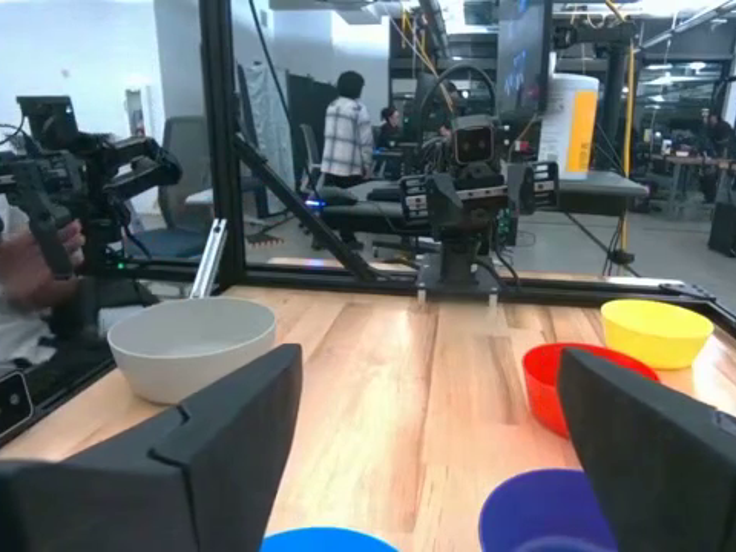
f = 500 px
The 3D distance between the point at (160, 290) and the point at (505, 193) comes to 62.5 centimeters.
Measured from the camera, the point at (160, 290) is 89.0 centimeters away.
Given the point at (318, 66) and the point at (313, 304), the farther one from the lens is the point at (318, 66).
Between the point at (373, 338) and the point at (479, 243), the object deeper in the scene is the point at (479, 243).
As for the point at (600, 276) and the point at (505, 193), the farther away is the point at (600, 276).
